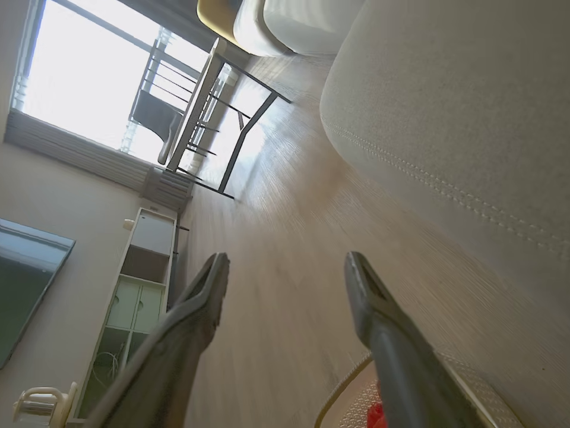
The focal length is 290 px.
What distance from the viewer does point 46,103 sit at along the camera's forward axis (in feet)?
11.431

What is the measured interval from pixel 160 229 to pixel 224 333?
1.548m

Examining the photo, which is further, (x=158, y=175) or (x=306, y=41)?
(x=158, y=175)

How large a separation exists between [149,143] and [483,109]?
4.166 meters

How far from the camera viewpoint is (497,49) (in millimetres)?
195

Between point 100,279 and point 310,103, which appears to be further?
point 100,279

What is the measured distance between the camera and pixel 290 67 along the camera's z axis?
73.11 inches

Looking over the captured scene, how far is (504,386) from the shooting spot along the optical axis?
0.418 m

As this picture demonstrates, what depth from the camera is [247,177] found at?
6.207 ft

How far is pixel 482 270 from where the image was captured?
49.8cm

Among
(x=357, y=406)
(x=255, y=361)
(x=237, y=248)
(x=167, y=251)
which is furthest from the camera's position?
(x=167, y=251)

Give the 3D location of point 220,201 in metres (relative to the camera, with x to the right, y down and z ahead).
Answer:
(-0.506, -0.095, 2.314)

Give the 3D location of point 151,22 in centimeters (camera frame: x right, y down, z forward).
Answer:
(-152.6, -218.9, 330.4)

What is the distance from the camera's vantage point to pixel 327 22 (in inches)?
30.66

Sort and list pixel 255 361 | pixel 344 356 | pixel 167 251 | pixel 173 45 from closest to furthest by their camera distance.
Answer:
pixel 344 356, pixel 255 361, pixel 167 251, pixel 173 45

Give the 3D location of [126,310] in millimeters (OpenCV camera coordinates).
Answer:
(-988, 598, 1820)

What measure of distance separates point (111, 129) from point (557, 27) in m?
4.338

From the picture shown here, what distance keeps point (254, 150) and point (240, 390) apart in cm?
138.6

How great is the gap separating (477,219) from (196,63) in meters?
4.012

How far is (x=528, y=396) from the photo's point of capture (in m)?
0.389

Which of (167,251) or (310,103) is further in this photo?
(167,251)

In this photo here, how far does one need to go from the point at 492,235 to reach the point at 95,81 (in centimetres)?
437.6

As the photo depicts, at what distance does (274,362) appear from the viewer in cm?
95.6
